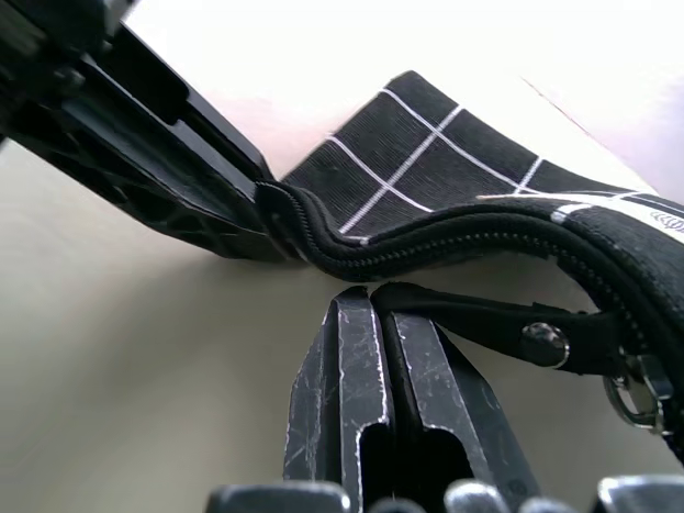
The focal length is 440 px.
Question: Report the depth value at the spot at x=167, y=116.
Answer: 3.9 inches

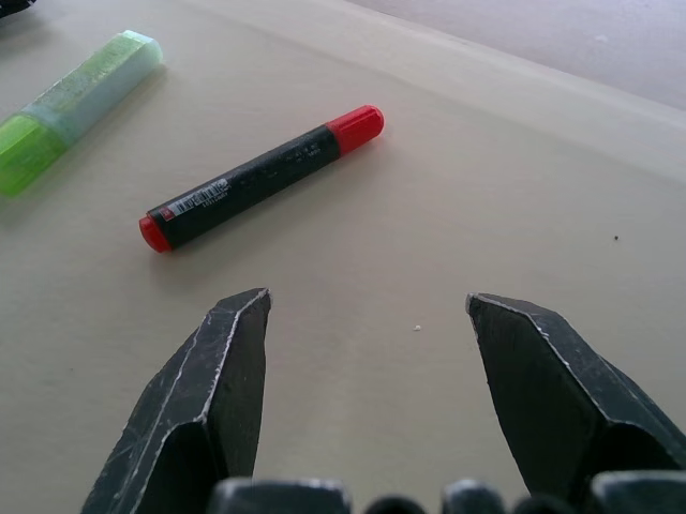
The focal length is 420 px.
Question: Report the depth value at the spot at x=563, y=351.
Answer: 2.6 inches

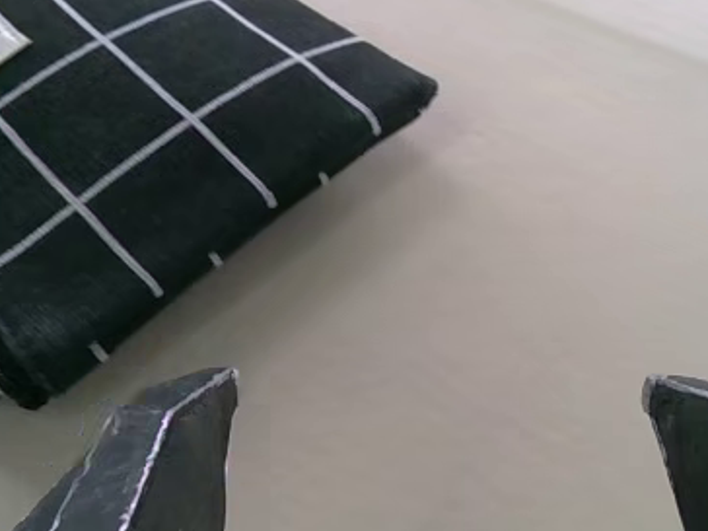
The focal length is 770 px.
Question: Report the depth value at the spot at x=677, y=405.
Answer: 3.6 inches

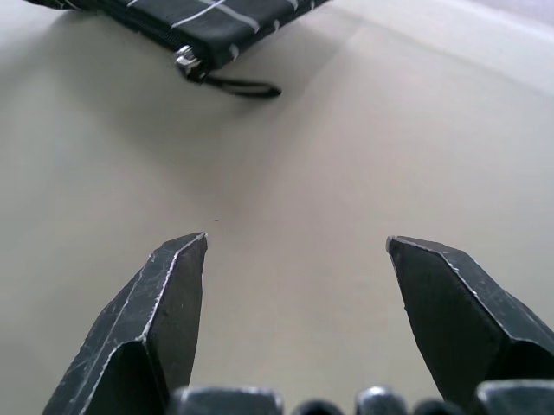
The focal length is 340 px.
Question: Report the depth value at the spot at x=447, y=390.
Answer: 2.8 inches

